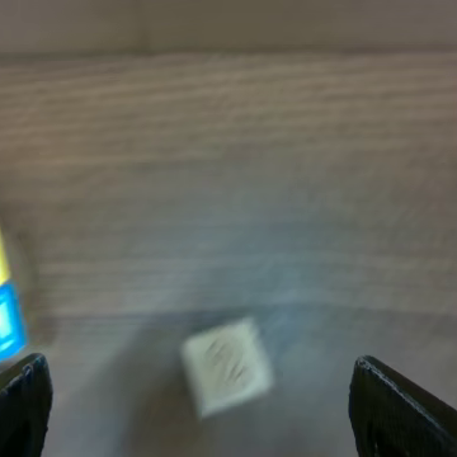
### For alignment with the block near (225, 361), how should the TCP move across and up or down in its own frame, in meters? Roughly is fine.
0.01 meters to the right and 0.05 meters down

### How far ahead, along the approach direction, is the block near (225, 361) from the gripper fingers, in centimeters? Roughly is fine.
6 centimeters

